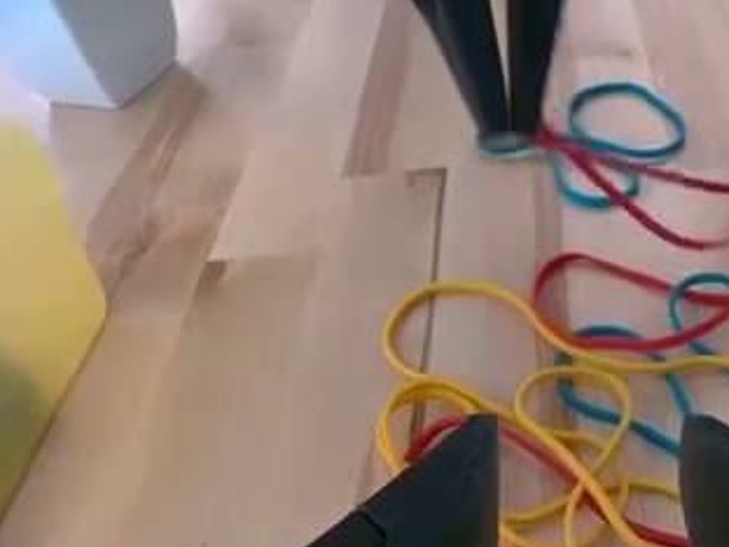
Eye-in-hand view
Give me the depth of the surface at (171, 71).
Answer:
42.2 centimeters
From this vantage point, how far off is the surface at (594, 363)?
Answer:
20.9 centimeters
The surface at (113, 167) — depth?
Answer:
36.2 centimeters
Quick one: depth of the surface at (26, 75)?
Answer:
41.3 centimeters
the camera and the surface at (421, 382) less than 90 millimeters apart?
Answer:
no
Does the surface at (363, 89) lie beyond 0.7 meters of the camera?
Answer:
no
